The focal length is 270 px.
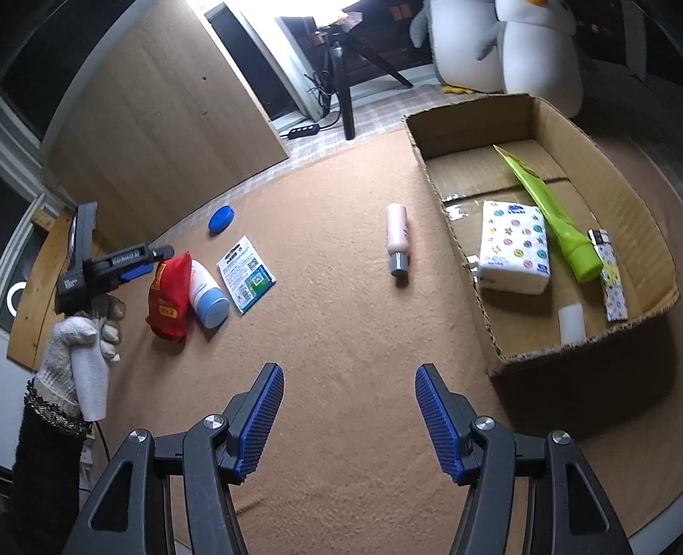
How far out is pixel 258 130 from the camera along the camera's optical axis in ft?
1.299

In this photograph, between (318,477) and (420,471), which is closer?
(420,471)

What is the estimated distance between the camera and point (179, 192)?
474mm

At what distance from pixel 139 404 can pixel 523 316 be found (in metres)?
0.510

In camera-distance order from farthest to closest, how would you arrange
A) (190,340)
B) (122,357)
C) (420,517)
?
(122,357) > (190,340) > (420,517)

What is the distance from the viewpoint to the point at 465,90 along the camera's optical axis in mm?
350

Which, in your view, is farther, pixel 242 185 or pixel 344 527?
pixel 242 185

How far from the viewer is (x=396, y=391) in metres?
0.193

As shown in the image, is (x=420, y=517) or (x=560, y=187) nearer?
(x=420, y=517)

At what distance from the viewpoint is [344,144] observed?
391 millimetres

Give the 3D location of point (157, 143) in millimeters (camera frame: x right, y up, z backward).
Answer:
(-344, 259, -387)

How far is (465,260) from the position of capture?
0.149 meters

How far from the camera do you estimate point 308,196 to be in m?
0.353

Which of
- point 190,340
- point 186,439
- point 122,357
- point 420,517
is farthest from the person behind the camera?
point 122,357

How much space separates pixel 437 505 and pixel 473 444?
13.5 cm

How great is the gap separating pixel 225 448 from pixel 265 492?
0.193 m

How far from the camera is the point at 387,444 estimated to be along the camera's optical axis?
17.5 centimetres

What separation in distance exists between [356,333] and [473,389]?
108 mm

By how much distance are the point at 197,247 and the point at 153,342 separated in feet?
0.572

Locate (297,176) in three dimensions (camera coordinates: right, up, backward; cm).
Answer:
(-6.6, 15.1, -38.9)

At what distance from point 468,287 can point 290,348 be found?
0.167 m

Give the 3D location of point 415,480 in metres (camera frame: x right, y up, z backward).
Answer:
(0.052, -0.144, -0.153)

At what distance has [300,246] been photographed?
0.310m
